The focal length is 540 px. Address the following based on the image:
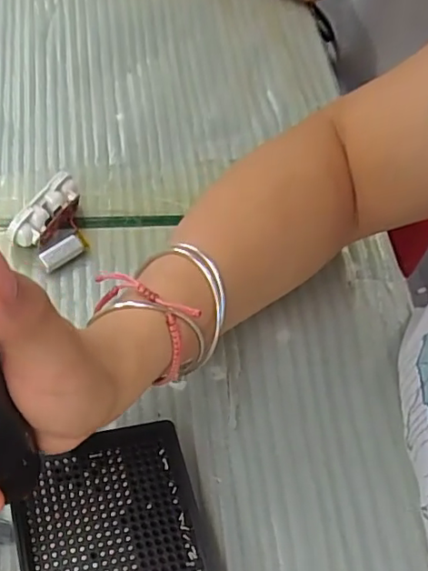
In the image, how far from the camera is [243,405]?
0.32 meters

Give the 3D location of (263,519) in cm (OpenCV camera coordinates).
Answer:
(2.8, 12.6, 27.9)

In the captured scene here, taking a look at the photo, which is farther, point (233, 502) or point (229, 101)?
point (229, 101)

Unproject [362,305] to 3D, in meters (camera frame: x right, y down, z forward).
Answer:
(0.092, 0.019, 0.381)

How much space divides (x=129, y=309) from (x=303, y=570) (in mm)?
162

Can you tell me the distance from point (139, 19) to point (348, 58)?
1.059 feet

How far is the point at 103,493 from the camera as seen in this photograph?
256 millimetres

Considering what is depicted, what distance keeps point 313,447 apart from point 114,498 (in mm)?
121

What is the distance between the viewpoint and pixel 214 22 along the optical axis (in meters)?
0.53

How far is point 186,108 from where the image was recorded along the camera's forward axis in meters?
0.46

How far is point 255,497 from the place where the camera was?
0.29m

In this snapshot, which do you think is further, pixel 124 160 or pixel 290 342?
pixel 124 160

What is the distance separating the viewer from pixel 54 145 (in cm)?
41.4

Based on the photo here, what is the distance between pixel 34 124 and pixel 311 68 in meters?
0.22

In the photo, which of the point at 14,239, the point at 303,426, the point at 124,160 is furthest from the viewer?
the point at 124,160

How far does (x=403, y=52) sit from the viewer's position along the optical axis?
2.515ft

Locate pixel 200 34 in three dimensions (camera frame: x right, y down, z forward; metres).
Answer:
(-0.019, -0.190, 0.519)

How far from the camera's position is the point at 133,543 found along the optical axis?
244 mm

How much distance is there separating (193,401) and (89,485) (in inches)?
3.30

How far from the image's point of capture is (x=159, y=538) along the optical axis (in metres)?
0.25

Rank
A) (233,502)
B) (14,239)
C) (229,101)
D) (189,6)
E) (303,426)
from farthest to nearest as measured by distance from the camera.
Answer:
(189,6) > (229,101) > (14,239) > (303,426) > (233,502)

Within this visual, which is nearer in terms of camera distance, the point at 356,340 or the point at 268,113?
the point at 356,340

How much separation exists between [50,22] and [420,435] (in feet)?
1.44
